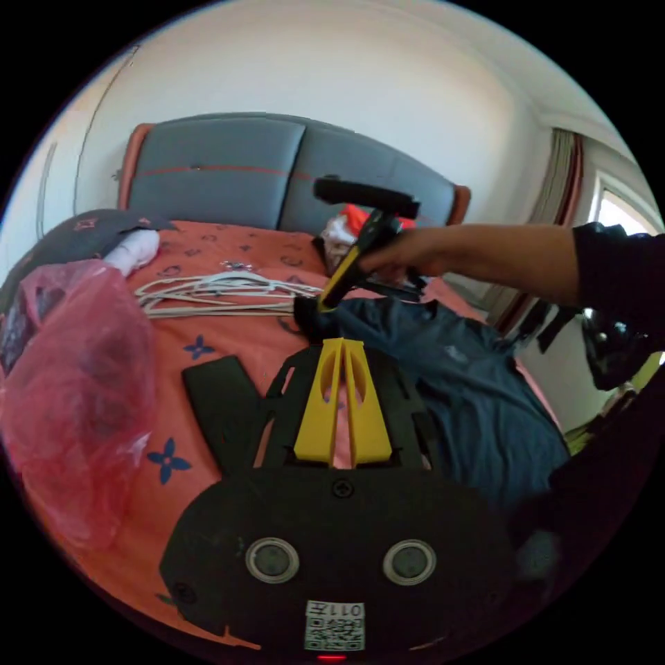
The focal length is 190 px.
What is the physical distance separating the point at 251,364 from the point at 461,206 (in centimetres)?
210.5

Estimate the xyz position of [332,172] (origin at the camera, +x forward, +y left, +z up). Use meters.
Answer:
(1.106, 0.022, 1.212)

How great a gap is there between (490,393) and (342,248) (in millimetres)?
803

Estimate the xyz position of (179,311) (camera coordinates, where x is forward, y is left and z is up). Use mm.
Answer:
(407, 405, 73)

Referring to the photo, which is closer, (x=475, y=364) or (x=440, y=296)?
(x=475, y=364)

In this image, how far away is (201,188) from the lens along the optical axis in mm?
915

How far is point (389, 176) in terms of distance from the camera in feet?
3.851

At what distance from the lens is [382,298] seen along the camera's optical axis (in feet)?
2.609

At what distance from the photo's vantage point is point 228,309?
0.485m

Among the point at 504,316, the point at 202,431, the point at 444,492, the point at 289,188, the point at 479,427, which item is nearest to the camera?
the point at 444,492

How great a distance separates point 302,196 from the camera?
1.174 m

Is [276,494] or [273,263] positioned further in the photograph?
[273,263]

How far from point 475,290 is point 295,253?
261.7 centimetres

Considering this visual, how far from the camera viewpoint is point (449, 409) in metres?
0.433

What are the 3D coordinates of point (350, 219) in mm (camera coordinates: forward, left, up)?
(852, -70, 586)

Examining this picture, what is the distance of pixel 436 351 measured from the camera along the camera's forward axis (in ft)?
2.107

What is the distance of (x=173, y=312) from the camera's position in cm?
40.0

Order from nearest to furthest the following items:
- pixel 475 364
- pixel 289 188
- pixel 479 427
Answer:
pixel 479 427, pixel 475 364, pixel 289 188

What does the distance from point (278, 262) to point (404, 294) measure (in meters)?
0.630

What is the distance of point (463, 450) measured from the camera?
34.6 cm

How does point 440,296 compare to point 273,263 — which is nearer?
point 273,263

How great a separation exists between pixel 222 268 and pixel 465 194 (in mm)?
2059

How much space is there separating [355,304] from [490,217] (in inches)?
103.71
